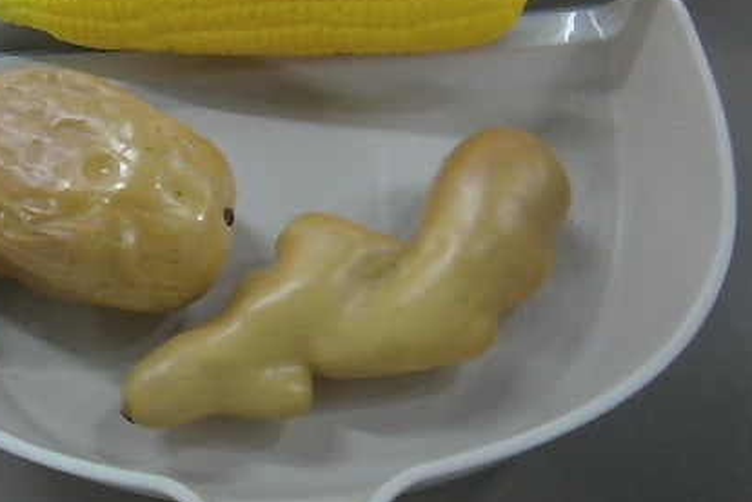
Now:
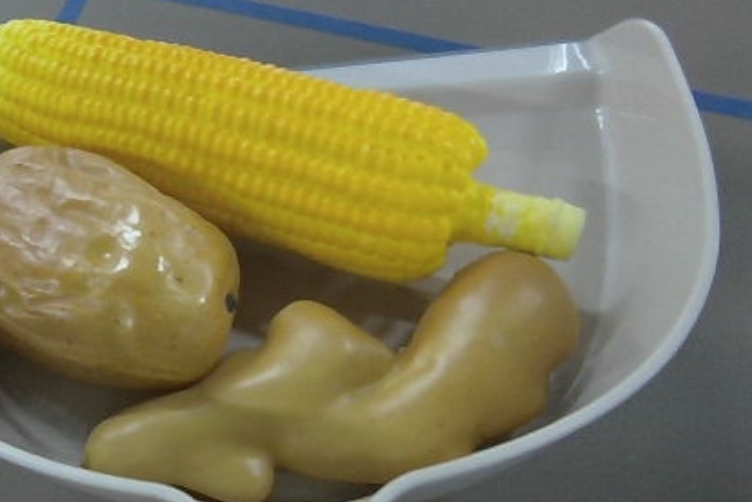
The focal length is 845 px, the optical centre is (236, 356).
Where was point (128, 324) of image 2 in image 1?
moved
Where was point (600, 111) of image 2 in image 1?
out of view
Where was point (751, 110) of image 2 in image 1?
out of view
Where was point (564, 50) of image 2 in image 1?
out of view
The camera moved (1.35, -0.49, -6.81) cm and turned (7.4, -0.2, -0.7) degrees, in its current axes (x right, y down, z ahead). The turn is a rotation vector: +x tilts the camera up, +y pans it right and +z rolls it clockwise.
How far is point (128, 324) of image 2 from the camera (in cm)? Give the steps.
Match in image 1: it moved, so can't triangulate
Depth ~ 21.0 cm
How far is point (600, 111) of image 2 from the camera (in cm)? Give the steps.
Match in image 1: out of view, so can't triangulate
Depth ~ 27.0 cm
